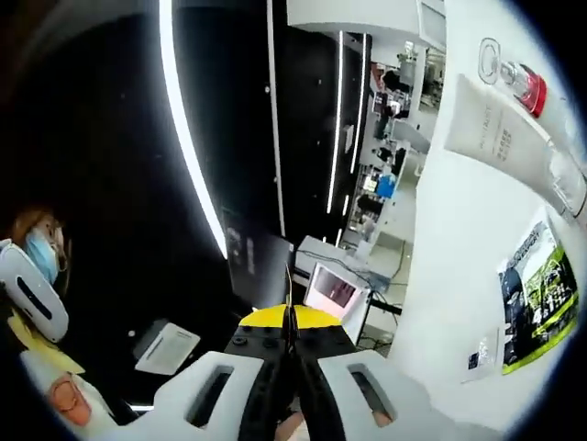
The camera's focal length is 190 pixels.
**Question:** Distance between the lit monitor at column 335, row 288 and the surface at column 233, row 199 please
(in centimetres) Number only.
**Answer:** 235.2

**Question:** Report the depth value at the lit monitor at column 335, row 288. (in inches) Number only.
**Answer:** 29.8

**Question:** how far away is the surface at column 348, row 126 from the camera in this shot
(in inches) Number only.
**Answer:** 201.0

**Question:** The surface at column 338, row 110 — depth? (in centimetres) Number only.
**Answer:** 432.5

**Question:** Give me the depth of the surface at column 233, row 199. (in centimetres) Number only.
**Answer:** 278.6

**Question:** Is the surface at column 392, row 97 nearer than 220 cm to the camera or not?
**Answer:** No

